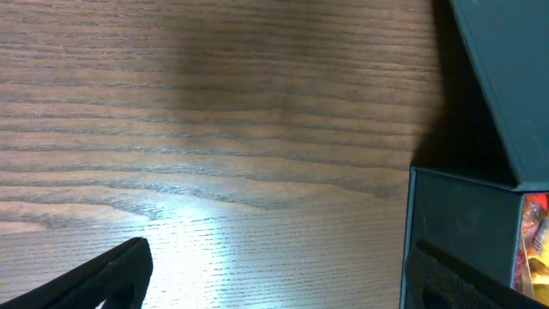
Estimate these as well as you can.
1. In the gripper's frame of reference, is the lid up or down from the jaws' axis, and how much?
Up by 6.9 centimeters.
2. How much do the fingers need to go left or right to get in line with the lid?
Right by 14.1 centimeters.
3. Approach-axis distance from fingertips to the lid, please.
11.8 centimeters.
